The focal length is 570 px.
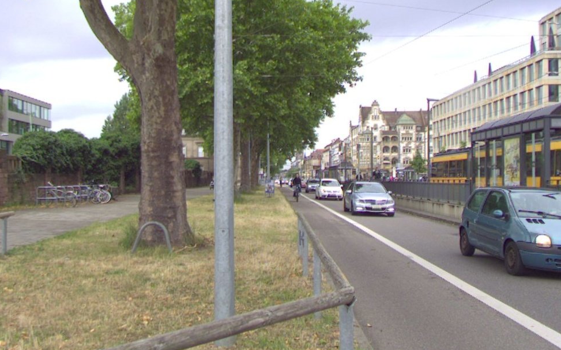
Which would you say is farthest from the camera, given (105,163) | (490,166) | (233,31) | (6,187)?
(105,163)

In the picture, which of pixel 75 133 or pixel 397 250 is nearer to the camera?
pixel 397 250

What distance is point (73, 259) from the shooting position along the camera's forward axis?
9207 millimetres

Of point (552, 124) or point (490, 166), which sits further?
point (490, 166)

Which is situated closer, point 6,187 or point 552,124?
point 552,124

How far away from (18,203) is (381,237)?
53.0ft

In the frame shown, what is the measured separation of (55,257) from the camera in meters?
9.49

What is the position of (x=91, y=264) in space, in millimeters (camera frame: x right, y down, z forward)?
(-2987, 1363, 8781)

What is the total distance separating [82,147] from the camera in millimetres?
30958

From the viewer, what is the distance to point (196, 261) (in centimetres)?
916

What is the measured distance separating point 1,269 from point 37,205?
1769 cm

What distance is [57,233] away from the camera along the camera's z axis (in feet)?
45.4

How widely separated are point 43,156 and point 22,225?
465 inches

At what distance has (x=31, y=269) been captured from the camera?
8.39m

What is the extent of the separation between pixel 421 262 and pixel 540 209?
2460 millimetres

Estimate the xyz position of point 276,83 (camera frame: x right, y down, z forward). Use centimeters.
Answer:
(-28, -465, 3035)

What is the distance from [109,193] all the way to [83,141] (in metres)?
3.75

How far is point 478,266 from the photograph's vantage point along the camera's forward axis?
10.5m

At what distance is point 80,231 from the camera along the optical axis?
13969mm

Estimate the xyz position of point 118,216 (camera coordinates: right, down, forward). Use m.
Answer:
(-5.53, 1.38, 19.08)

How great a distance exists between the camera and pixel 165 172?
5953 centimetres

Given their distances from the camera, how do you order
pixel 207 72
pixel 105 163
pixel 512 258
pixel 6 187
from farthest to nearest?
pixel 105 163 → pixel 207 72 → pixel 6 187 → pixel 512 258

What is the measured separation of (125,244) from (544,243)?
7049 millimetres
